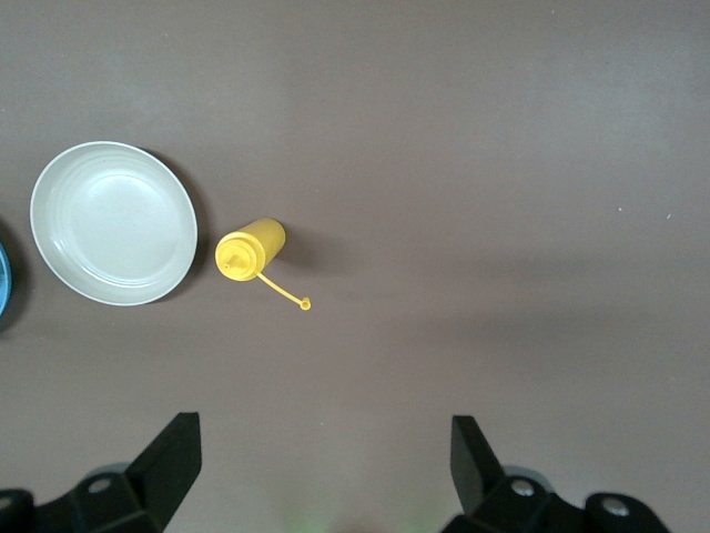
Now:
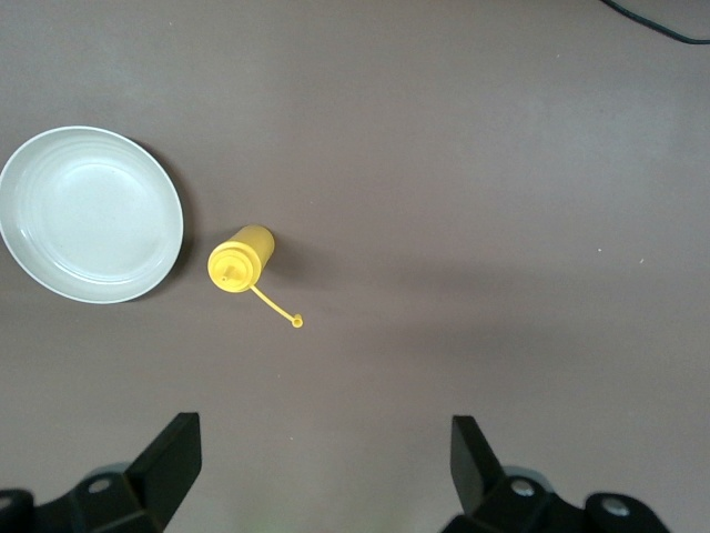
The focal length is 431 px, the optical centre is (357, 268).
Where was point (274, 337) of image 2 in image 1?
[294, 325]
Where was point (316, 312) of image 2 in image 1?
[330, 297]
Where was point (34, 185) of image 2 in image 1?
[62, 201]
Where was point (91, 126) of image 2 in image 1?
[106, 140]
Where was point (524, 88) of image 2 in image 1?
[519, 50]
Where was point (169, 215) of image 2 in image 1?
[183, 217]
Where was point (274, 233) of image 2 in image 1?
[284, 224]
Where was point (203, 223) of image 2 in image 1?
[216, 222]
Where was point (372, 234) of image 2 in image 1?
[379, 216]
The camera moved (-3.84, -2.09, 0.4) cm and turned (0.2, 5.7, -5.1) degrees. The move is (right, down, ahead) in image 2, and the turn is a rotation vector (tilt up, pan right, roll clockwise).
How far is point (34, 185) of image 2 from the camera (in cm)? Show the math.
Match in image 1: (62, 201)
Lens distortion: small
Corrected for the turn = (62, 201) rotated by (-0.2, -5.7, 5.1) degrees = (2, 167)
Shift in x = 2 - 34 = -32 px
Pixels from centre = 2 - 357 = -355 px
Depth = (focal length * move right - pixels from centre * move ahead) / shift = (431 * (-3.84) - (-355) * 0.4) / (-32) = (-1655.04 - (-142)) / (-32) = -1513.04 / (-32) = 47.3 cm
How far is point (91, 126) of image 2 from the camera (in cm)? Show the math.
Match in image 1: (106, 140)
Lens distortion: small
Corrected for the turn = (106, 140) rotated by (-0.2, -5.7, 5.1) degrees = (59, 108)
Shift in x = 59 - 91 = -32 px
Pixels from centre = 59 - 357 = -298 px
Depth = (focal length * move right - pixels from centre * move ahead) / shift = (431 * (-3.84) - (-298) * 0.4) / (-32) = (-1655.04 - (-119.2)) / (-32) = -1535.84 / (-32) = 48.0 cm
